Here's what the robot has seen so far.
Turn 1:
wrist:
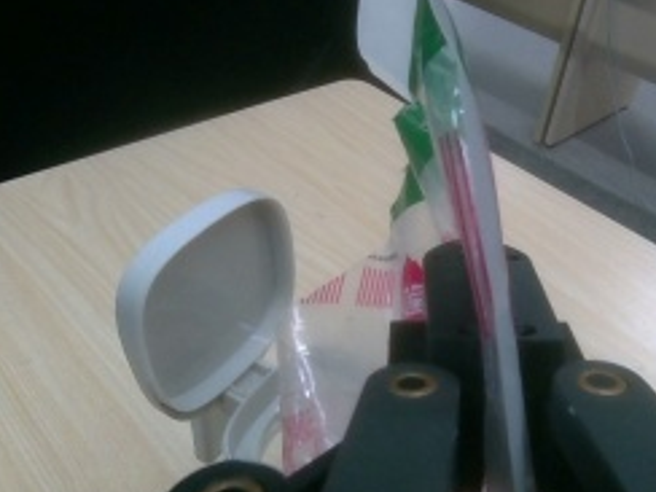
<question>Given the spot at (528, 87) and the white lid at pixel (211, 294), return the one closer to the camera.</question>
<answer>white lid at pixel (211, 294)</answer>
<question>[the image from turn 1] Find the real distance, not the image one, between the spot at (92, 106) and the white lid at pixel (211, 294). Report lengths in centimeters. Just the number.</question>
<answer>67.9</answer>
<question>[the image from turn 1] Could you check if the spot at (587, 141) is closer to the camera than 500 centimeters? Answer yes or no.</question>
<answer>Yes.</answer>
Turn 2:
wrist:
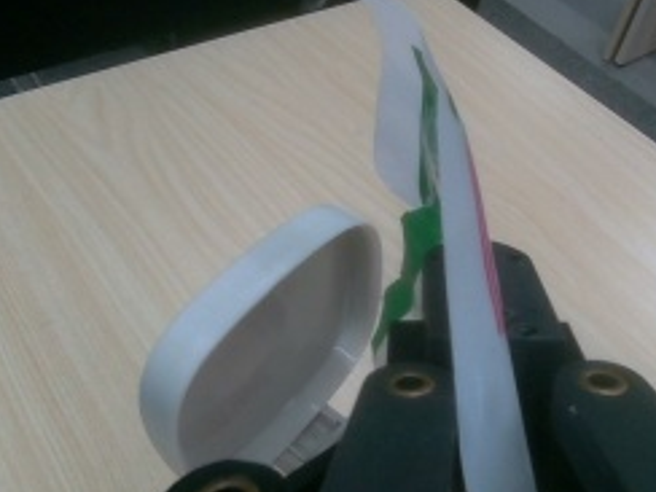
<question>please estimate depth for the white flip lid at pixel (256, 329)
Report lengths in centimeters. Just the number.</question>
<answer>13.5</answer>
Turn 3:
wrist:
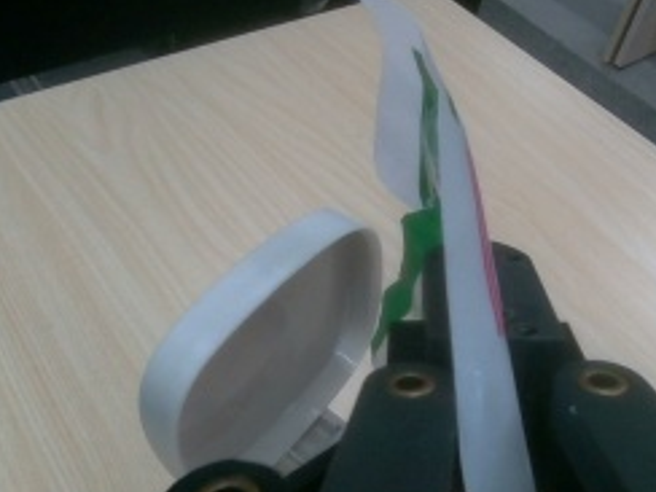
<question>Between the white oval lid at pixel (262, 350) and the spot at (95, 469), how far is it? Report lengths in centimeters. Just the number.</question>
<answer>17.5</answer>
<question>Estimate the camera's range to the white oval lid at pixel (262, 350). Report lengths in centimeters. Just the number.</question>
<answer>14.7</answer>
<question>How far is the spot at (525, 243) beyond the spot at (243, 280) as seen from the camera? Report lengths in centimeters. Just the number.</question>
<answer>24.2</answer>
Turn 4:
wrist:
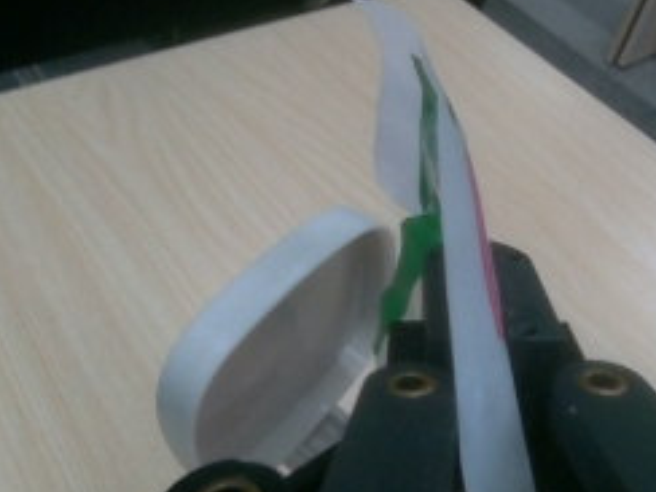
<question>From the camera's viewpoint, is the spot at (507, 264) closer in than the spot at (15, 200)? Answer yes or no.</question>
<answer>Yes.</answer>
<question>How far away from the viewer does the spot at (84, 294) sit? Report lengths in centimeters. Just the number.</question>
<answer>33.5</answer>
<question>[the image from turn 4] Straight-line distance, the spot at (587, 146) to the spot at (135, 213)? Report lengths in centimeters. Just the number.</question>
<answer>32.4</answer>
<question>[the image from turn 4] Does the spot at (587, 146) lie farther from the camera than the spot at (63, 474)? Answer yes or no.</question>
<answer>Yes.</answer>
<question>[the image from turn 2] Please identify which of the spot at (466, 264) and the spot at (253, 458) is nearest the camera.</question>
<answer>spot at (466, 264)</answer>
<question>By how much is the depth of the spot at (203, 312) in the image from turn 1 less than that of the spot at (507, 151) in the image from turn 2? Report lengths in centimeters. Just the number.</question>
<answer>20.1</answer>
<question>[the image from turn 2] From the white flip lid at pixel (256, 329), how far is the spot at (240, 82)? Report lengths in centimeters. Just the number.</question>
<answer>35.3</answer>
